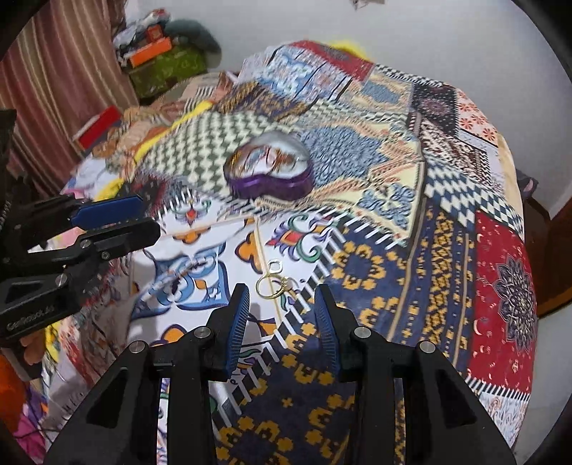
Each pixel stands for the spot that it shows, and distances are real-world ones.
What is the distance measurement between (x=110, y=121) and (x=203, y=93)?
0.537 m

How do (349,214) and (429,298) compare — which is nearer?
(429,298)

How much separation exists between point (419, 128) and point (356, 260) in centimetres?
31.4

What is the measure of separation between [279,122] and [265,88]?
0.148 meters

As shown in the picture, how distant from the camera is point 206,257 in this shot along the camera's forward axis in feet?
0.574

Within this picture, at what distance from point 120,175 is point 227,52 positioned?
4.231 ft

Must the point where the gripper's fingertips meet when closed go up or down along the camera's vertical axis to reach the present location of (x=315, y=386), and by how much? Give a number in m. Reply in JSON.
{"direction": "down", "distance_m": 0.049}

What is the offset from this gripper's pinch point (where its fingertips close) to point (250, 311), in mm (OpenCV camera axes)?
(-20, 13, 13)

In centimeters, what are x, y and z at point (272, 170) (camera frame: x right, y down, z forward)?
(-0.7, -7.3, 23.8)

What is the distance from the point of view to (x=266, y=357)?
12.0 cm

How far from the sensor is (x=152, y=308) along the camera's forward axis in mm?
140

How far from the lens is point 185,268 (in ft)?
0.558

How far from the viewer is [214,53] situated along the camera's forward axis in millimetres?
1173

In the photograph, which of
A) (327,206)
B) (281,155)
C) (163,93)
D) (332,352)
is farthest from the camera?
(163,93)

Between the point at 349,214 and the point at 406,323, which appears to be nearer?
the point at 406,323

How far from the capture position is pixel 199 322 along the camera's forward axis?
135 millimetres

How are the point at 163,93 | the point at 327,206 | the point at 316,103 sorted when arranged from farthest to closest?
the point at 163,93 → the point at 316,103 → the point at 327,206

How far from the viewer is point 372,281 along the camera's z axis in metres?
0.147

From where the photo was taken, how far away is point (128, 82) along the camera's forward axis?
1059mm

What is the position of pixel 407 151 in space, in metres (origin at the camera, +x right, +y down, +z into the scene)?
(0.161, -0.106, 0.227)

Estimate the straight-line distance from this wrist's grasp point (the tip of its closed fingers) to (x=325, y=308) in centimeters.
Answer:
3.9

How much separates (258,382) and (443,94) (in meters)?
0.766

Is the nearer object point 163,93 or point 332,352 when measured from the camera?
point 332,352

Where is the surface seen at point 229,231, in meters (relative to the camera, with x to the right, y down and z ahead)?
(-0.050, -0.005, 0.220)

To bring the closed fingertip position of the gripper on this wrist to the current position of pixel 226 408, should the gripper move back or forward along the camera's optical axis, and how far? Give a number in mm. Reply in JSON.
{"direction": "back", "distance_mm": 35}

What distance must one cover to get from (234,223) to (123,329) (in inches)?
5.96

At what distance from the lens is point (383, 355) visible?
0.063 metres
